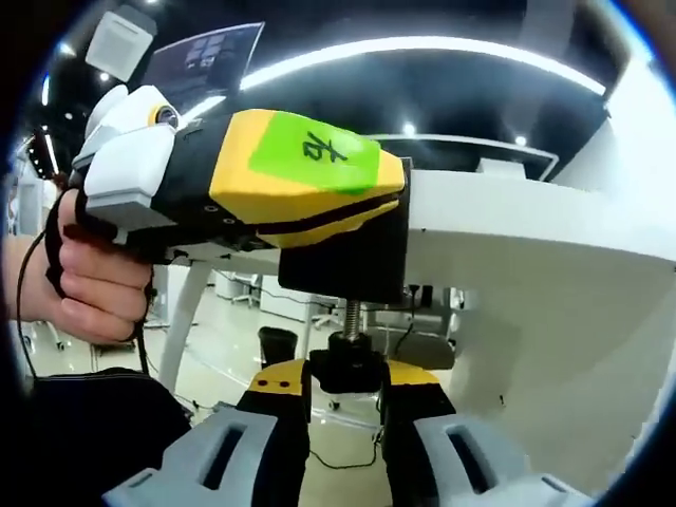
Tell me how far into the scene the surface at column 473, row 161 sits, measured from the camera. I need it in centimeters. Leave out the unit.
292.2

I wonder if the surface at column 325, row 110 is further away from the camera than the knob near column 346, row 370. (Y/N)
Y

In this picture, how far from the camera is the surface at column 336, row 123? I need it in centimeters. Leave out the unit.
282.5

Is the gap between the camera and the counter near column 507, row 210 smaller than 4 cm? (Y/N)
N

Find the distance between the surface at column 443, row 245 and the camera. I need it in centimeters. Leave out the unit.
8.6

Between the surface at column 284, row 237 and the surface at column 439, row 325, which is nearer the lens?
surface at column 284, row 237

